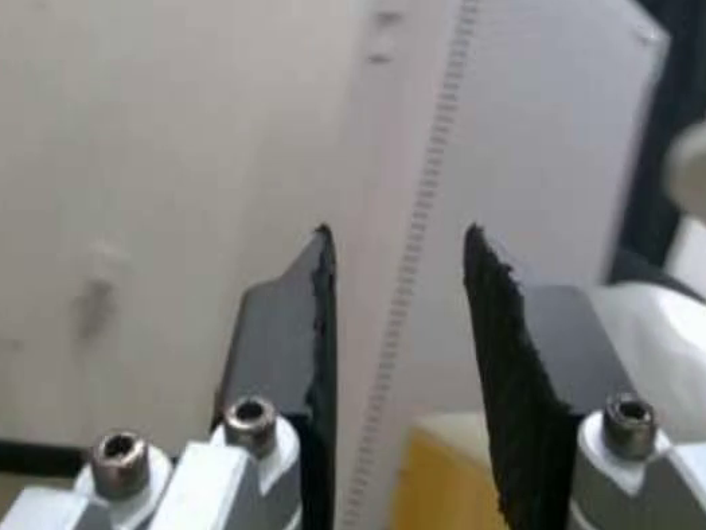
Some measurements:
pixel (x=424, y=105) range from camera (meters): 1.057
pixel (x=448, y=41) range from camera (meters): 1.026
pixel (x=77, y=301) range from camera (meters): 1.320
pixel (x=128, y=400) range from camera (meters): 1.422
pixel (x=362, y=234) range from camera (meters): 1.135
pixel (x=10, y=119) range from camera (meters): 1.200
